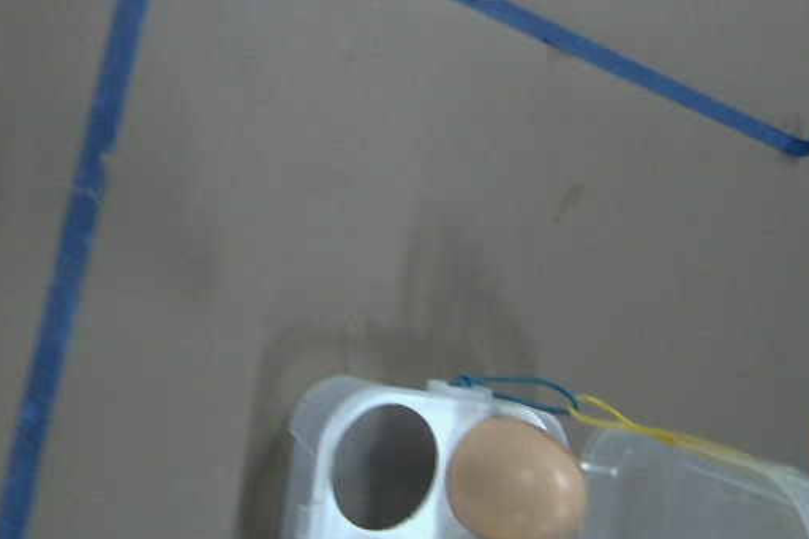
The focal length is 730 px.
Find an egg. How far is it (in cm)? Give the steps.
Position in the image: (517, 482)
Endpoints: (453, 454), (582, 518)
Span in the image = √((582 − 453)² + (518 − 454)²) = 144 px
Physical span ≈ 4.7 cm
Depth = focal length × physical span ÷ span in the image = 730 × 4.7 ÷ 144 = 23.8 cm
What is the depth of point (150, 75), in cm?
24.3
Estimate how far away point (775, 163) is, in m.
0.377
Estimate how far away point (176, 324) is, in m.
0.247
